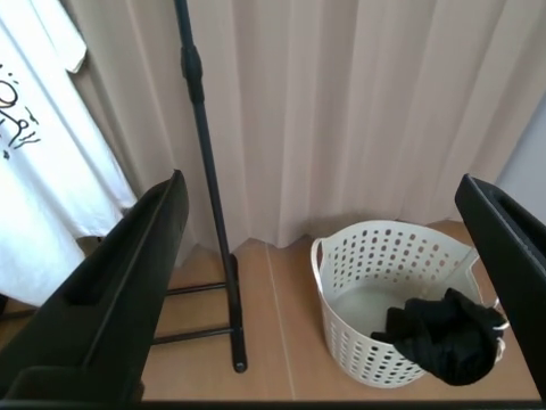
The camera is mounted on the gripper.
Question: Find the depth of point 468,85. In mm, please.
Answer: The depth is 994 mm.

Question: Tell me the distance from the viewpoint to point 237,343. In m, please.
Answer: Around 1.112 m.

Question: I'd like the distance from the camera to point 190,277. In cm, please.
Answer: 131.6 cm, roughly.

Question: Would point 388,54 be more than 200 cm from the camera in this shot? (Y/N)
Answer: N

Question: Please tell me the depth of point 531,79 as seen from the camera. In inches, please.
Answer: 39.1 in.

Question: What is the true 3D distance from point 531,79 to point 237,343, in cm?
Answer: 113.3 cm

